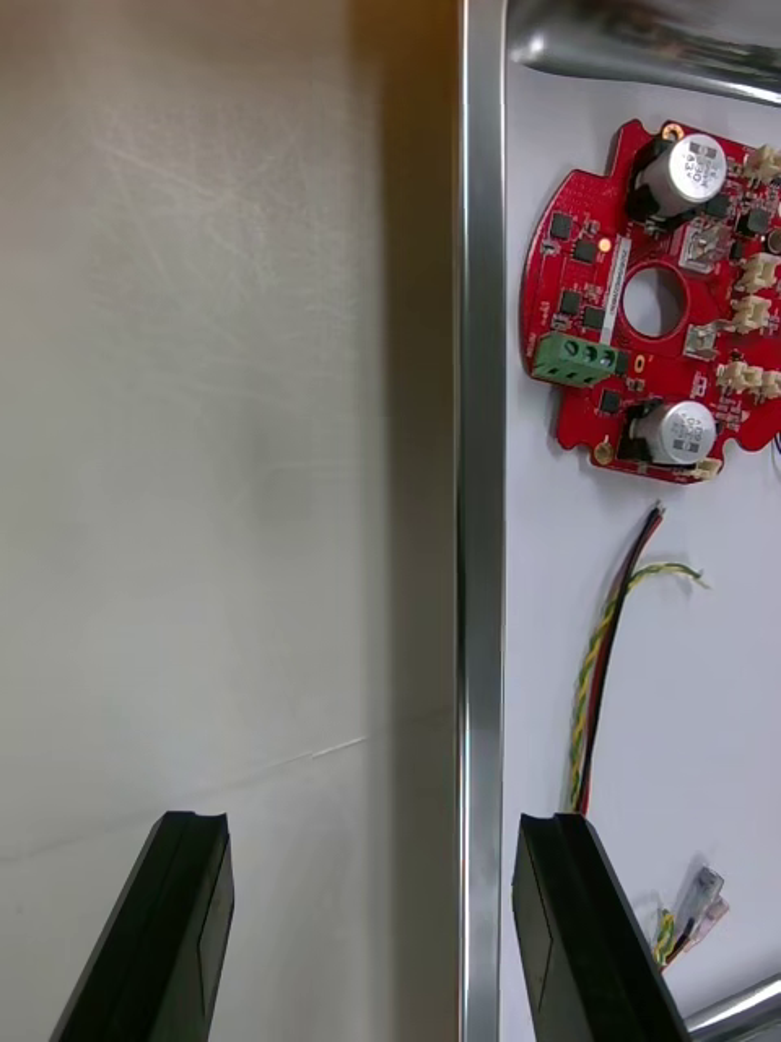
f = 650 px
1. How far back from the lens is the red circuit board in millimetres?
165mm or so.
2. Judging by the image, how wide do you think the green connector is in millimetres?
12mm or so.
3. Let me know the depth of the green connector. Answer in millimetres.
Estimated at 161mm.
